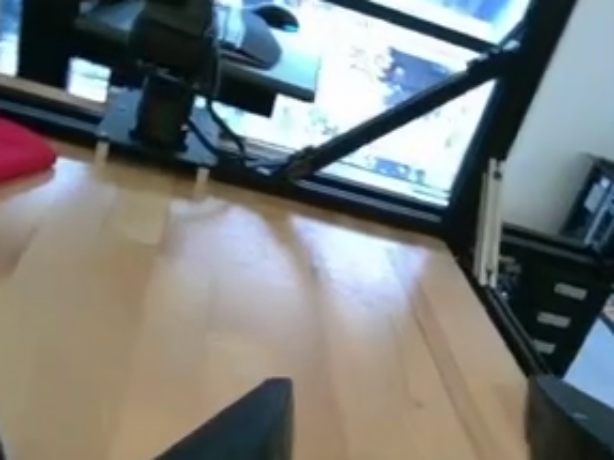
> What's the camera's distance to the spot at pixel (x=95, y=125)? Answer in mm.
approximately 778 millimetres
> Give me the depth of the spot at pixel (x=294, y=234). Answer in mm.
approximately 719 millimetres
> Find the depth of the spot at pixel (x=450, y=37). Answer in mm.
approximately 3295 millimetres
> How far is it from the spot at pixel (x=240, y=223) over to the spot at pixel (x=294, y=234)? Answer in mm.
approximately 57 millimetres
